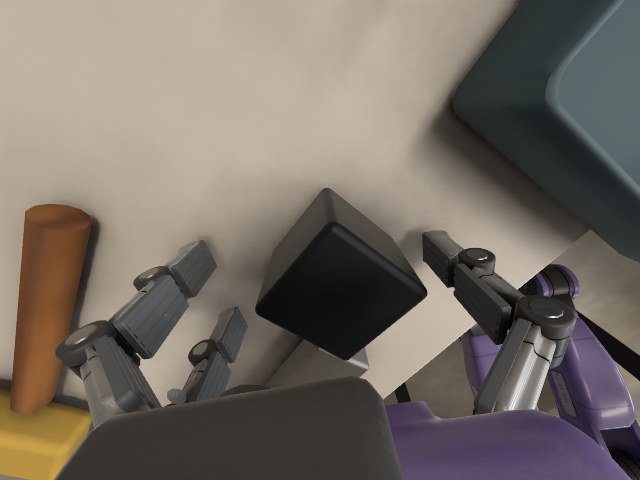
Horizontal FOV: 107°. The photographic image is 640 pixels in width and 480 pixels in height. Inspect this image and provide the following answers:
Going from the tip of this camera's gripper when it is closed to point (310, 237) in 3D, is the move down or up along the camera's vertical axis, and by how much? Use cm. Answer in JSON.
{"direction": "up", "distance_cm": 1.9}

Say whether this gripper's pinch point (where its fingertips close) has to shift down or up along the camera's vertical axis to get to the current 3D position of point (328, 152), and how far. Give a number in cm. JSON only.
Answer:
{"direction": "up", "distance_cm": 6.8}

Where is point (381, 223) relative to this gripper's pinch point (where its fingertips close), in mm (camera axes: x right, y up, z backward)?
(39, 29, -2)

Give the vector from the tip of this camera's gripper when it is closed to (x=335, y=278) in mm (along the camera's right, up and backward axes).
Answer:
(5, 1, 52)

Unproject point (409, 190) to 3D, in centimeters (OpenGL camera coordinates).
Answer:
(5.5, 3.1, -14.6)

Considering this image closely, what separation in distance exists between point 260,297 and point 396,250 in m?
0.076

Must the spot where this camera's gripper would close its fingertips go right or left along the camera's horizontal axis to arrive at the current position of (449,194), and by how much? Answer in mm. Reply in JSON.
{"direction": "right", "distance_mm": 80}

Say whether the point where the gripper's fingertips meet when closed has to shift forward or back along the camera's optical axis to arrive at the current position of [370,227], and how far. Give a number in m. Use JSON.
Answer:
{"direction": "back", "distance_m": 0.023}

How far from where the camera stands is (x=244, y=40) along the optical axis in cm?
11.1

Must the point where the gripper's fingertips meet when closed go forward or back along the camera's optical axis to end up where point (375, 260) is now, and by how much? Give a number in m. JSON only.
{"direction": "back", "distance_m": 0.056}

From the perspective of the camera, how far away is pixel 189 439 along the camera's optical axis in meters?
0.021

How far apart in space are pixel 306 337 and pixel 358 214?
0.072m

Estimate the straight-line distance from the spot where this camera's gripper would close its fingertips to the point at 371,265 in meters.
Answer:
0.059

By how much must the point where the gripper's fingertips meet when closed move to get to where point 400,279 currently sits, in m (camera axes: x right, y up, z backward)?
(0.034, 0.001, 0.051)

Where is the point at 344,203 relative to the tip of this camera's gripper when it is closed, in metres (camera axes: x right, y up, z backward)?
(0.013, 0.038, 0.020)

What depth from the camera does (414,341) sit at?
20.6 cm

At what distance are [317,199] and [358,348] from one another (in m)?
0.083

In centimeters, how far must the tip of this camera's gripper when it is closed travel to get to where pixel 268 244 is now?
4.0

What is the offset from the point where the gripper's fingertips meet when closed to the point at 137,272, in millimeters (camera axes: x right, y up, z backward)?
(-131, -5, -15)

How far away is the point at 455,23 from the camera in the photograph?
0.110 metres
